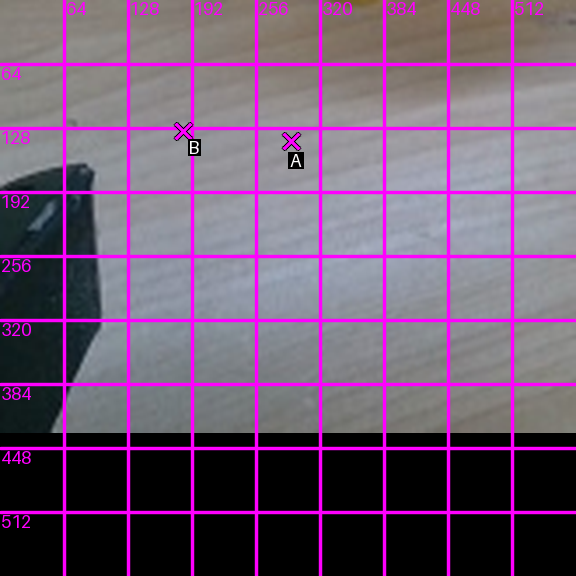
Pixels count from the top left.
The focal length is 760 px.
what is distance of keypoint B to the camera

approximately 18.6 cm

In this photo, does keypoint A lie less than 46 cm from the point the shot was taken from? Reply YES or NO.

YES

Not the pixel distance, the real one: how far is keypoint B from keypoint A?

approximately 2.7 cm

